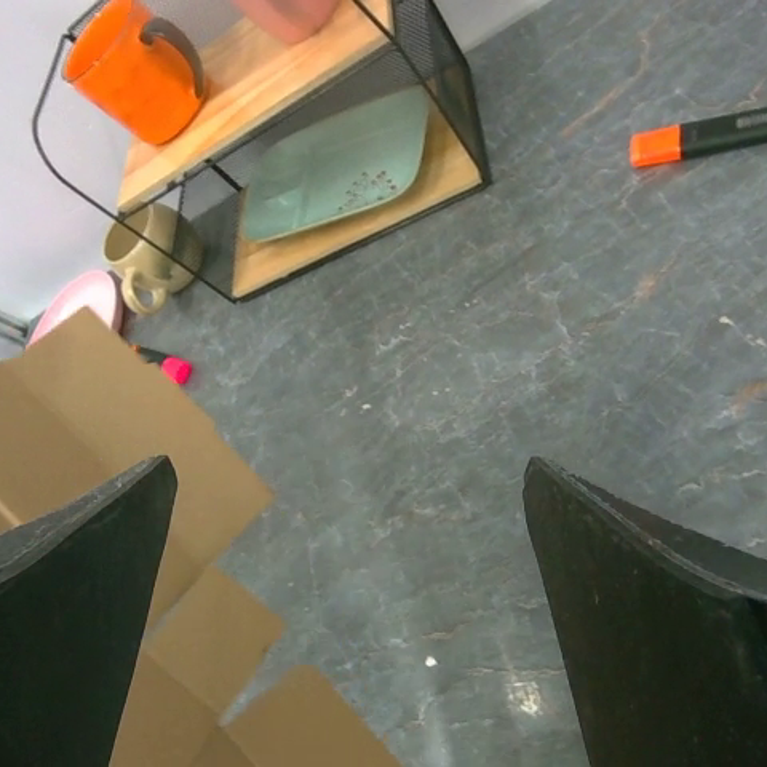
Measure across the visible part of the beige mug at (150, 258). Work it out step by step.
True size: about 9.8 cm
Edges: (121, 276), (195, 232)
Apparent size = sqrt((195 - 121)^2 + (276 - 232)^2) = 86 px
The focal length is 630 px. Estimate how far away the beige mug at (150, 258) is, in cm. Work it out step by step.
Distance from the camera = focal length * true size / apparent size = 630 * 9.8 / 86 = 71.8 cm
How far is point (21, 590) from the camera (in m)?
0.08
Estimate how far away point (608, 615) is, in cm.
10.1
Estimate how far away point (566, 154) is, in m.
0.50
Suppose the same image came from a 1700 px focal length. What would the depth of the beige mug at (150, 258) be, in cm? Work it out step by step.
Distance from the camera = focal length * true size / apparent size = 1700 * 9.8 / 86 = 193.7 cm
